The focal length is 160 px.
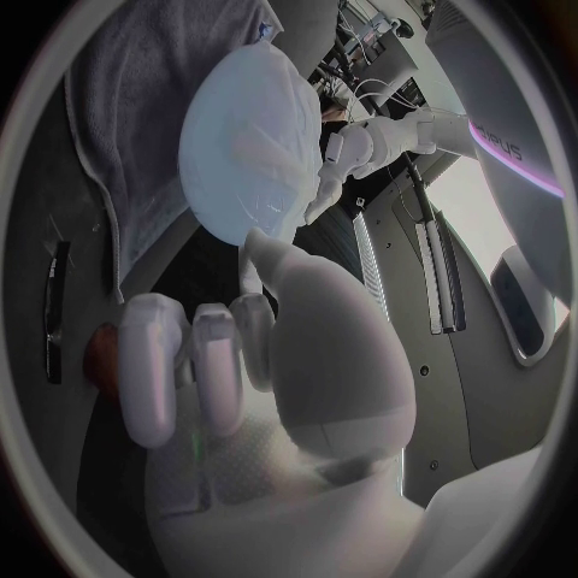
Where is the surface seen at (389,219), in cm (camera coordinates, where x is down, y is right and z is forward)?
(-70.8, 134.7, 174.7)

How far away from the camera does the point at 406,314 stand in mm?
1183

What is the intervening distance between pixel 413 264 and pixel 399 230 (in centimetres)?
46.2

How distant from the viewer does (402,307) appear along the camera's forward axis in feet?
4.064

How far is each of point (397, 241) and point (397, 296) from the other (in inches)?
22.09

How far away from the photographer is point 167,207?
0.204 metres

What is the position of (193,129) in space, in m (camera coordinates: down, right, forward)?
(-0.117, -0.083, 0.107)

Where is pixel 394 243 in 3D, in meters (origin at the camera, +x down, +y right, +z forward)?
(-0.410, 1.253, 1.569)

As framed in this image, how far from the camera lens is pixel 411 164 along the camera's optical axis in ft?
1.553

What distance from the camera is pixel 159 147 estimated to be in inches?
4.73

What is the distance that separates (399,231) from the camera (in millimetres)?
1550

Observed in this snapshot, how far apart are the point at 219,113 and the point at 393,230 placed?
82.77 inches

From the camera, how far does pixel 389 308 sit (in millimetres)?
1369

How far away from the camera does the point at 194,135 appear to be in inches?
4.28

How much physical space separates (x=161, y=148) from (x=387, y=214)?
2359 mm

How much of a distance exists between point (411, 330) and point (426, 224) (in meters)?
0.938

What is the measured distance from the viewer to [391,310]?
1.340 metres
